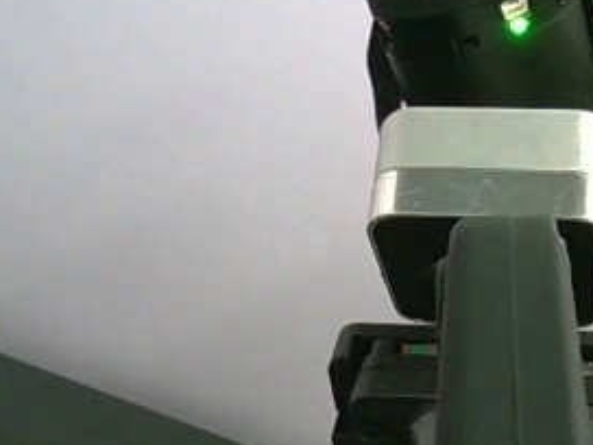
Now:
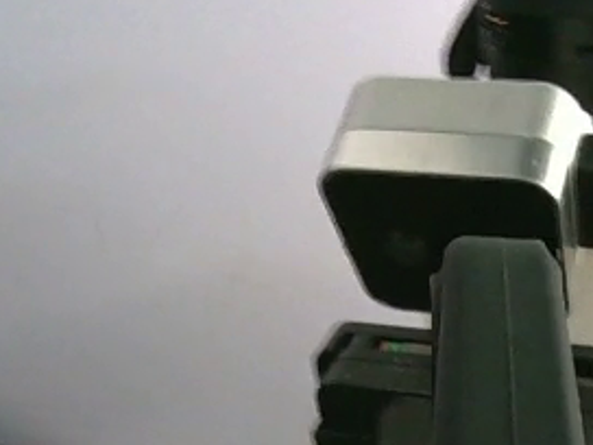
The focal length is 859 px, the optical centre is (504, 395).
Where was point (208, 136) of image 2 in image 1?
[284, 99]
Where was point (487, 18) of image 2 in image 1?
moved
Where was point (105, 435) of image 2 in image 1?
[263, 392]
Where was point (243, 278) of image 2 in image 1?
[345, 225]
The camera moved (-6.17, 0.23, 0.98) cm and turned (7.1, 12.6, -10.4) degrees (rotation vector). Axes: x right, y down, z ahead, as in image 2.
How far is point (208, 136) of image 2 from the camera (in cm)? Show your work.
In image 1: (284, 99)
Lens distortion: small
Corrected for the turn = (284, 99) rotated by (-7.1, -12.6, 10.4) degrees = (133, 143)
Disparity in x = 133 - 208 = -75 px
Pixels from centre = 133 - 504 = -371 px
Depth = (focal length * move right - pixels from centre * move ahead) / disparity = (859 * (-6.17) - (-371) * 0.98) / (-75) = (-5300.03 - (-363.58)) / (-75) = -4936.45 / (-75) = 65.8 cm
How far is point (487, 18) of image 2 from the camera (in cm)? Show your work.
In image 1: it moved, so can't triangulate
Depth: about 22.7 cm
